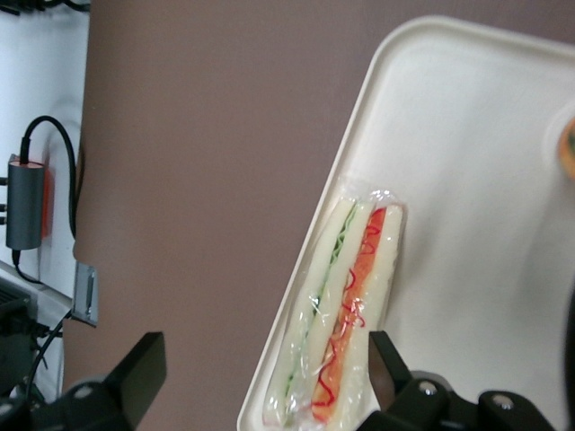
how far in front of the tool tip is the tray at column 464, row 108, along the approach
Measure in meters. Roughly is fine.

0.08 m

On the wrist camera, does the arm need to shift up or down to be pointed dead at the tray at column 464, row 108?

up

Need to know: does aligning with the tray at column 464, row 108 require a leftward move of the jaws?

no

